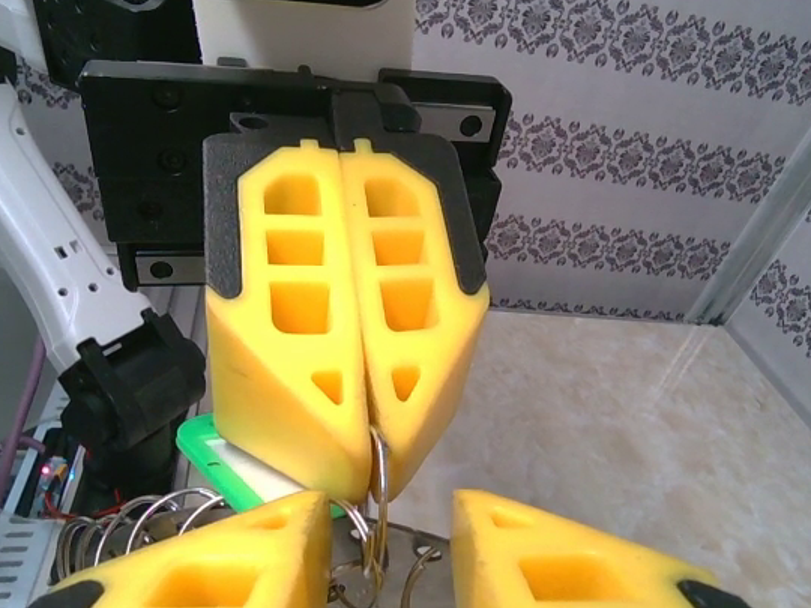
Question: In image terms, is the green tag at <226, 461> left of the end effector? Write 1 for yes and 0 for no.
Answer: 1

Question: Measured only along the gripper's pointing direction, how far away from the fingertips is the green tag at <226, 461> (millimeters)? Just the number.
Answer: 17

